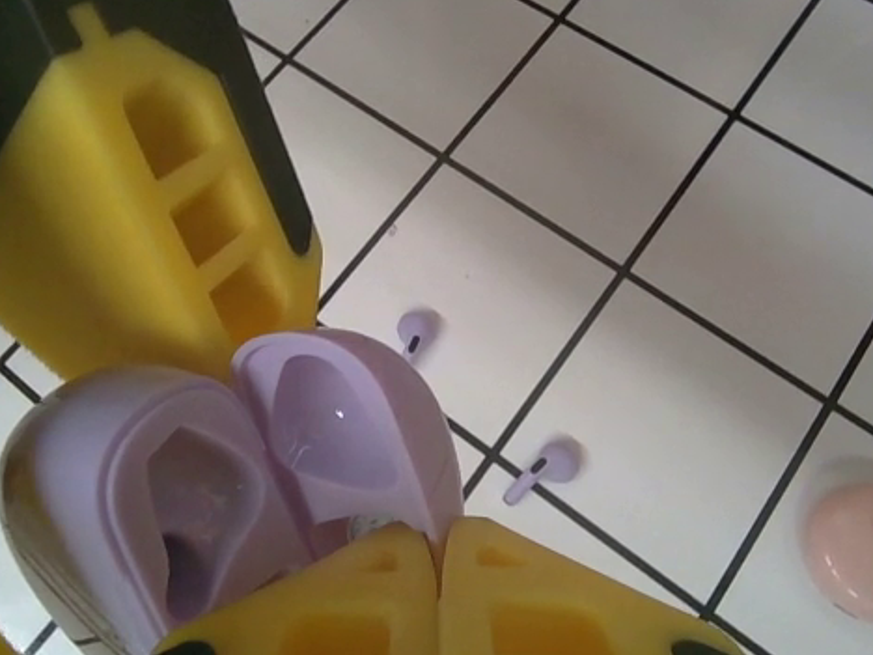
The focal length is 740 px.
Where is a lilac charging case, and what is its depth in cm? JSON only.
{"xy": [165, 491], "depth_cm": 7.7}
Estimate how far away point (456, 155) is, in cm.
35.2
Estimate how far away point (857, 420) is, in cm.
30.0
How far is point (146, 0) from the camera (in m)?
0.080
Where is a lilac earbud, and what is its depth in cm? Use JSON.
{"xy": [558, 463], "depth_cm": 29.7}
